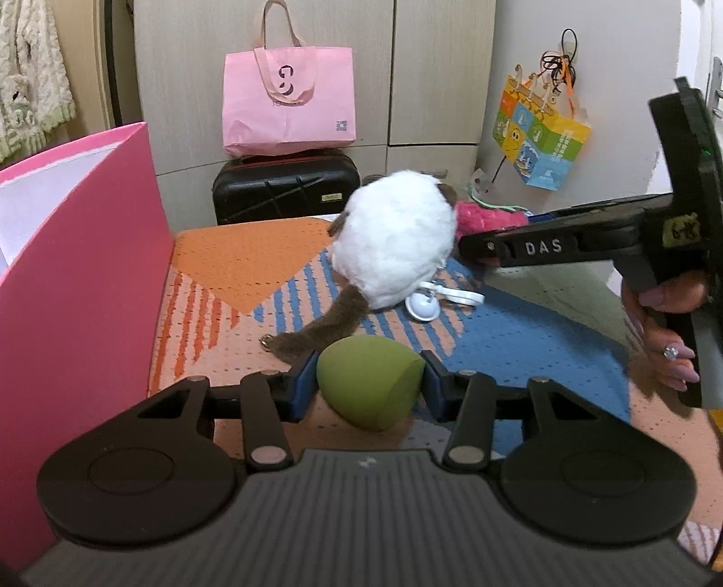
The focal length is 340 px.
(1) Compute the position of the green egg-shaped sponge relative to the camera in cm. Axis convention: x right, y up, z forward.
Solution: 0.2, -3.8, 12.6
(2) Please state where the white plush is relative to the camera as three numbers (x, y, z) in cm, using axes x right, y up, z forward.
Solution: 1.5, 1.9, 18.1
